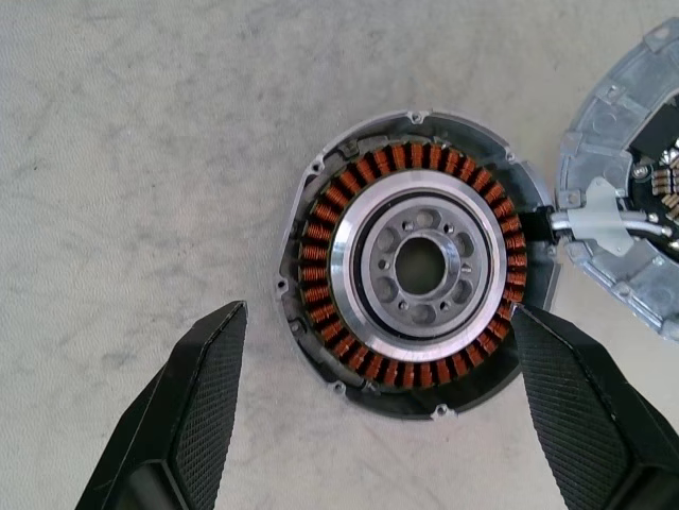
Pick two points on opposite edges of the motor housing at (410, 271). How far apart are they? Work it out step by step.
True span ≈ 9.5 cm
Endpoints: (352, 398), (478, 124)
Apparent span = sqrt((478 - 352)^2 + (398 - 124)^2) = 302 px
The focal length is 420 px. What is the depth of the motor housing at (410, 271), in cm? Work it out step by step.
Distance = focal length * true span / apparent span = 420 * 9.5 / 302 = 13.2 cm
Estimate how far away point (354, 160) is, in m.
0.13
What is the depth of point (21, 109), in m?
0.11
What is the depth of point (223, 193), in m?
0.12
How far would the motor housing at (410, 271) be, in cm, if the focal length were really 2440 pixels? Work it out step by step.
Distance = focal length * true span / apparent span = 2440 * 9.5 / 302 = 76.8 cm
